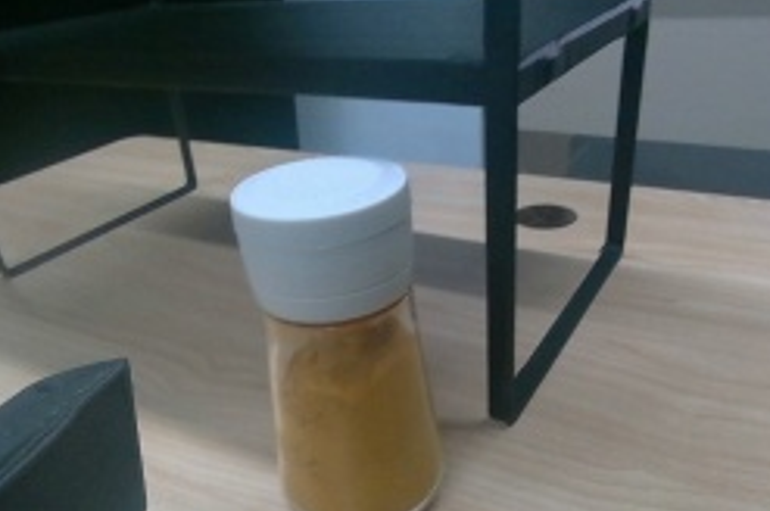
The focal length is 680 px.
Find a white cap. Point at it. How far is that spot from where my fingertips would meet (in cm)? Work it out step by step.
Where the fingertips would meet: pixel (457, 388), depth ~ 11.2 cm
White cap: pixel (319, 210), depth ~ 21.7 cm
Ahead = object depth - fingertip depth = 21.7 - 11.2 = 10.5 cm
Right of the fingertips ~ -3.6 cm
Down from the fingertips ~ -4.9 cm
Straight-line distance = sqrt(ahead**2 + right**2 + down**2) = sqrt(10.5**2 + (-3.6)**2 + (-4.9)**2) = 12.1 cm
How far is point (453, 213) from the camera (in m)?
0.599
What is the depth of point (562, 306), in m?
0.449
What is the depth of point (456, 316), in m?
0.450
